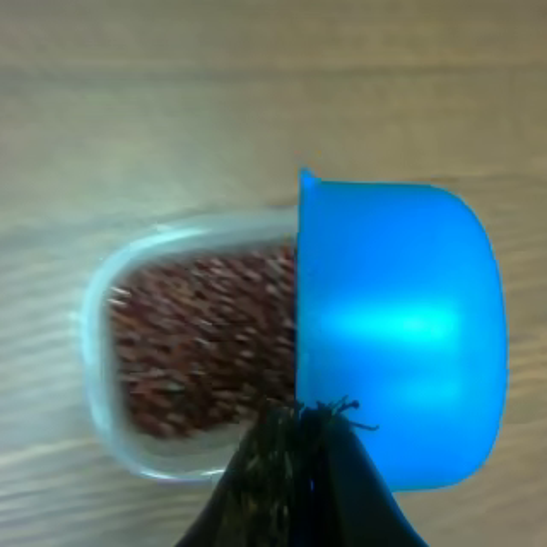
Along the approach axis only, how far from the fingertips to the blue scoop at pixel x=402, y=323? 1.9 cm
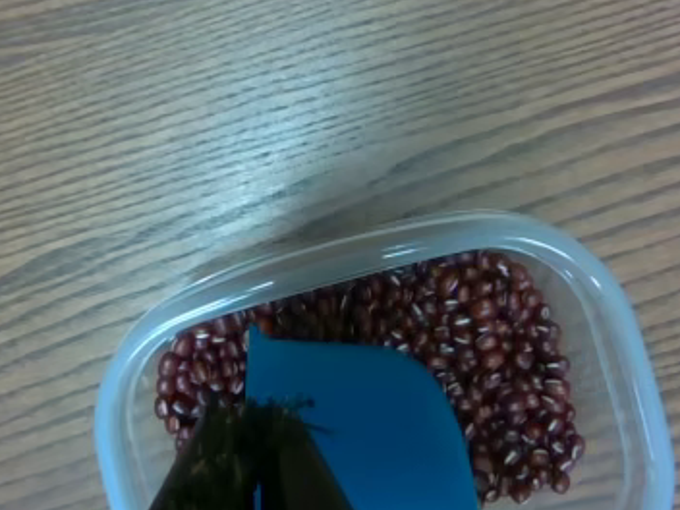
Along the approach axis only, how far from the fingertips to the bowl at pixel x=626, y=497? 5.7 cm
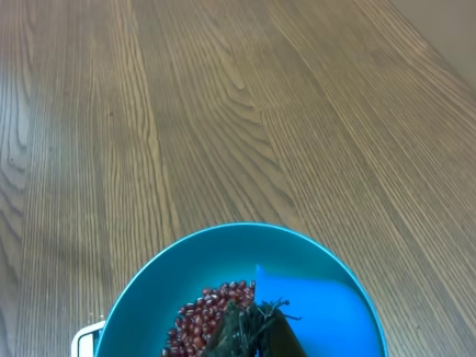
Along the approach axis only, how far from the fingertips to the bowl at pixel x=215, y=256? 14.8 cm
